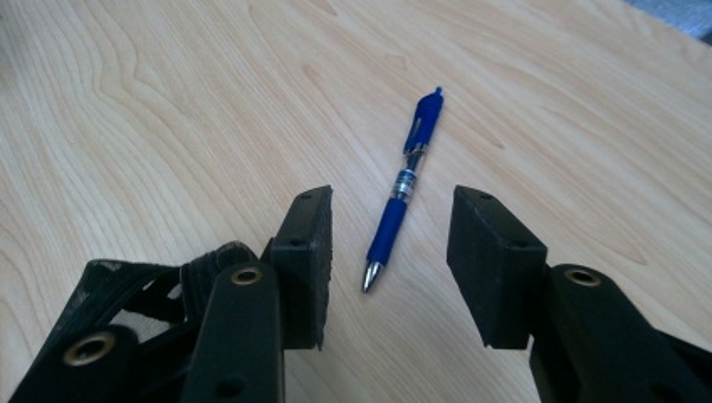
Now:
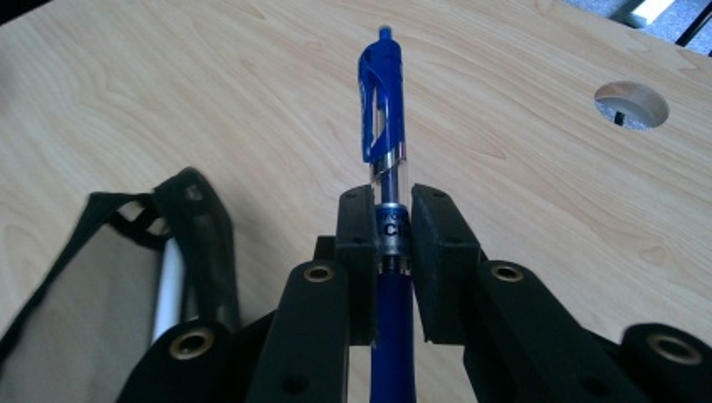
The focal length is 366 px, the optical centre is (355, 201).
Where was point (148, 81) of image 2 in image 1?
[186, 74]
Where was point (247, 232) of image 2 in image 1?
hidden
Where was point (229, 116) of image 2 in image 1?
[282, 139]
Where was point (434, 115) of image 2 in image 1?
[548, 183]
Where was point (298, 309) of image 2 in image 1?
on the gripper
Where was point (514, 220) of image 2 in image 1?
hidden
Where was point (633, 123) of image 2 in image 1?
out of view
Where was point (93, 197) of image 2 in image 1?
[94, 267]
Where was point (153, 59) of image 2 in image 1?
[195, 46]
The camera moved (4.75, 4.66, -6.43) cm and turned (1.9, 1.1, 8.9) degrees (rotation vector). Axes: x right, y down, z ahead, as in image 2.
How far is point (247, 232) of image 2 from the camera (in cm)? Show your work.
Same point in image 1: hidden, so can't triangulate
Depth by eye ≈ 24.7 cm
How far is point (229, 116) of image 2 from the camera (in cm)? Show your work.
Same point in image 1: (282, 139)
Lens distortion: small
With the camera's turn undone = (282, 139) rotated by (-1.9, -1.1, -8.9) degrees = (267, 164)
Parallax in y = 164 − 116 = 48 px
Pixels from centre = 164 − 201 = -37 px
Depth = (focal length × move down − pixels from centre × move ahead) / parallax = (366 × 4.66 − (-37) × (-6.43)) / 48 = (1705.56 − 237.91) / 48 = 1467.65 / 48 = 30.6 cm
